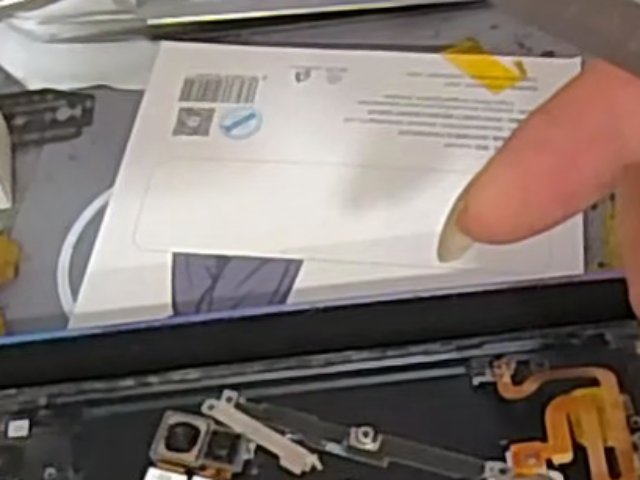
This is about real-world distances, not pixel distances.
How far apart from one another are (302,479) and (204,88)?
123 millimetres

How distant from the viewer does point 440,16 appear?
11.86 inches

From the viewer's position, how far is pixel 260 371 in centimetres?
22.2

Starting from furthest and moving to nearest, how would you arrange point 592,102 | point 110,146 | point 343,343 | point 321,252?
point 110,146 → point 321,252 → point 343,343 → point 592,102

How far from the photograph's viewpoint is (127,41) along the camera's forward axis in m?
0.304

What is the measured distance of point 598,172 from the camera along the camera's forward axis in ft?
0.507

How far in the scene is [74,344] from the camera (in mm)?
227

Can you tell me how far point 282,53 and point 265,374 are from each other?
10.9 cm

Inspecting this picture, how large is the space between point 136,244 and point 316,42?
8.6 cm

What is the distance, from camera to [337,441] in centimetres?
21.3

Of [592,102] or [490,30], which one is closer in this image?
[592,102]

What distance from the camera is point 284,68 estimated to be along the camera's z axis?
0.289 meters

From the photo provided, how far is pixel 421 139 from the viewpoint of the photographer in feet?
0.886

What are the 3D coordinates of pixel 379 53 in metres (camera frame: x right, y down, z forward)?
(0.017, -0.053, 0.291)

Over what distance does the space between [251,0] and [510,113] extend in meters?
0.086

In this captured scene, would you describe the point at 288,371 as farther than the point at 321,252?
No

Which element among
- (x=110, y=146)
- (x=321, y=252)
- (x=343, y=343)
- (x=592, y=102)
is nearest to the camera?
(x=592, y=102)

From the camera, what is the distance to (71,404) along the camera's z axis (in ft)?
0.739

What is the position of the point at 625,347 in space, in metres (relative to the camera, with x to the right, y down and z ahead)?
(0.064, 0.023, 0.218)

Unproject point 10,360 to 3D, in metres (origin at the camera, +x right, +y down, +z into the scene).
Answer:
(-0.068, 0.026, 0.226)

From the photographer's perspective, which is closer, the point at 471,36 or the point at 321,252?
the point at 321,252

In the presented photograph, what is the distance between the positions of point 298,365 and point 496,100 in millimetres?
98
